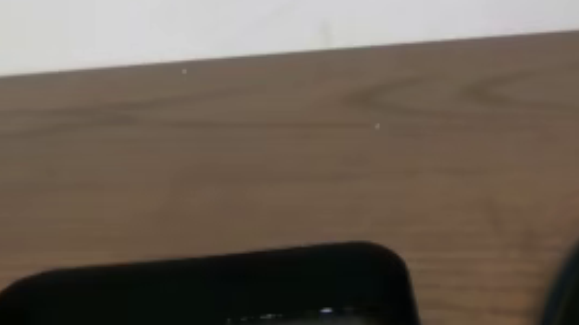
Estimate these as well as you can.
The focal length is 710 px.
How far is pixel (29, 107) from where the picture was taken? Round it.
59 cm.
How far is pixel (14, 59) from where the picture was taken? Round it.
65 cm.
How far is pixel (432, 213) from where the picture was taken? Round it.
40 cm.
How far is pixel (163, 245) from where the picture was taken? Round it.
41 cm.
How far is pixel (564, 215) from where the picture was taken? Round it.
39 cm.
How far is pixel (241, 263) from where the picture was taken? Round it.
32 cm.
